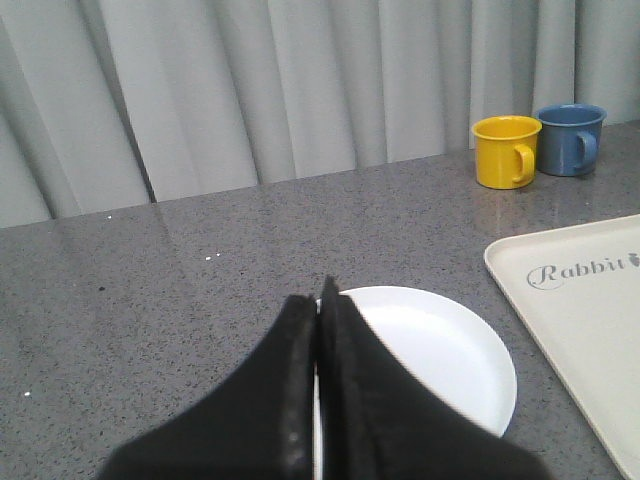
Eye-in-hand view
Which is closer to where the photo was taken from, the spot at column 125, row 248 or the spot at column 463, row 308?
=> spot at column 463, row 308
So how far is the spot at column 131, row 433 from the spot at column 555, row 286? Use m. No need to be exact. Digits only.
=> 0.35
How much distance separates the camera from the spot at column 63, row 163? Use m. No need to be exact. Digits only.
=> 0.68
